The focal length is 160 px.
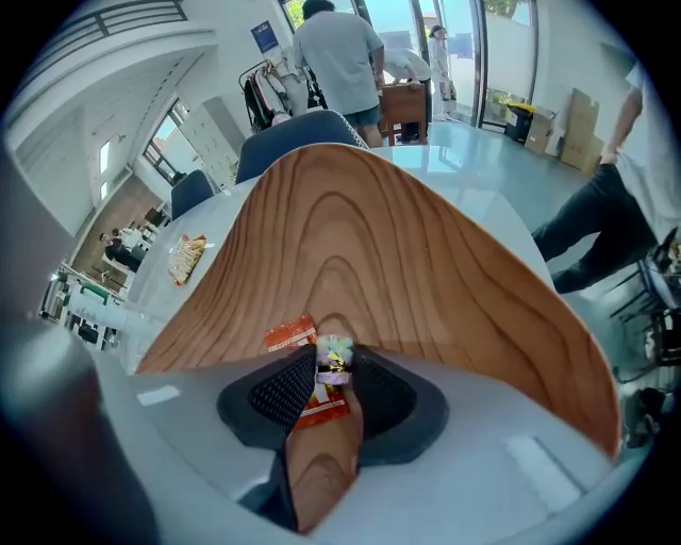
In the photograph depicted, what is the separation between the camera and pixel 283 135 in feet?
0.997

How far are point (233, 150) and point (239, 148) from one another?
15.7 centimetres

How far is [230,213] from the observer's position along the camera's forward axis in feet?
0.968

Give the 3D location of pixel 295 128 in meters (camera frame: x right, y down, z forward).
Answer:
(-0.096, -0.315, 0.291)

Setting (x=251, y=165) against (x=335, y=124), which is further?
(x=251, y=165)

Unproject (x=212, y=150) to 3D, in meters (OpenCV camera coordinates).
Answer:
(-2.342, -2.188, 2.147)

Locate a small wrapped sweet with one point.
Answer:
[335,352]

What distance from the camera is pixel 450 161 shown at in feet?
0.643

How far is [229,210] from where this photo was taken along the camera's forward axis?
1.003 feet

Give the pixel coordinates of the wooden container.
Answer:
(426, 278)

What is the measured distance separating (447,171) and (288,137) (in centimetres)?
33.7

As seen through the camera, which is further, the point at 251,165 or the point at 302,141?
the point at 251,165

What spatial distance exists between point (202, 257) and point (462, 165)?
0.467 m

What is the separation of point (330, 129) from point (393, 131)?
4.639 ft

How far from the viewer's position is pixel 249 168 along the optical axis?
0.365 m

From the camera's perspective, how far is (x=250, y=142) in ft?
1.078

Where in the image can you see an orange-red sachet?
(289, 335)

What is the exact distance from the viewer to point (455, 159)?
0.643 feet

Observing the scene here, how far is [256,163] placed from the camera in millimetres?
353
